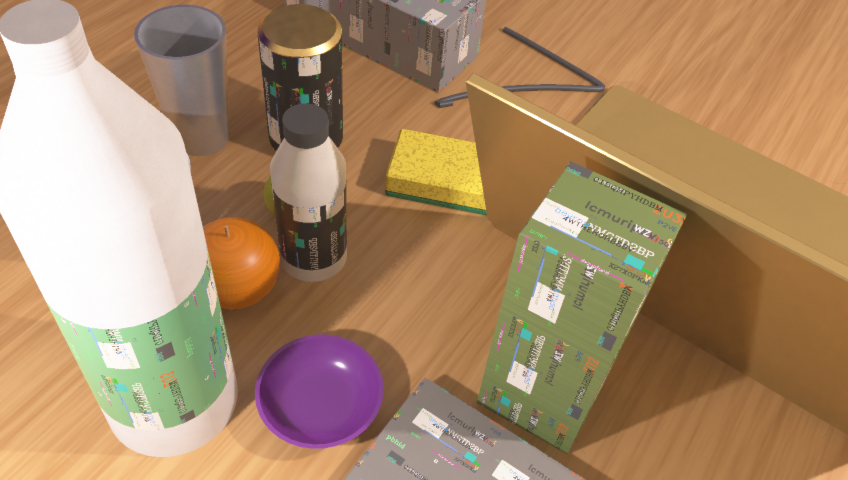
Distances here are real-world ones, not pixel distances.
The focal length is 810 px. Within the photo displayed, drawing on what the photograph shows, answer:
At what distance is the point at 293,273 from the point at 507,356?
19.9cm

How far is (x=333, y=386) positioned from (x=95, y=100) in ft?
0.956

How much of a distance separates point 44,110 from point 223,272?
0.245 m

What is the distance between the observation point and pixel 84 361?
1.484 ft

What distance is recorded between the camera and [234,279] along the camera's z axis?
56.9 centimetres

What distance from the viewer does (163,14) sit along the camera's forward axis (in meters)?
0.654

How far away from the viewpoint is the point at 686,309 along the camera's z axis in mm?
573

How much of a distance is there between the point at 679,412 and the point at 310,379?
0.265 meters

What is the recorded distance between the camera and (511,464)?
532mm

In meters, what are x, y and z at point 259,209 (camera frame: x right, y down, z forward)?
(-0.137, -0.025, 0.675)

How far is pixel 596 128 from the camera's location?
0.749m

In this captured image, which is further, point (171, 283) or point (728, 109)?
point (728, 109)

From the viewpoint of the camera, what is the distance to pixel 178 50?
2.236 ft

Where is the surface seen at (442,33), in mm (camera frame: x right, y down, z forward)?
(17, -185, 730)

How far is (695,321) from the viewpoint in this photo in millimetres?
581

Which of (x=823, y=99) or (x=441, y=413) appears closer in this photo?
(x=441, y=413)

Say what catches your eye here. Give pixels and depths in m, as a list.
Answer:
- bowl [319,391]: 0.569 m
- laptop [718,248]: 0.468 m

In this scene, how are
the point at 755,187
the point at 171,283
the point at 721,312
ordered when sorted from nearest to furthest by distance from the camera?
the point at 171,283 < the point at 721,312 < the point at 755,187
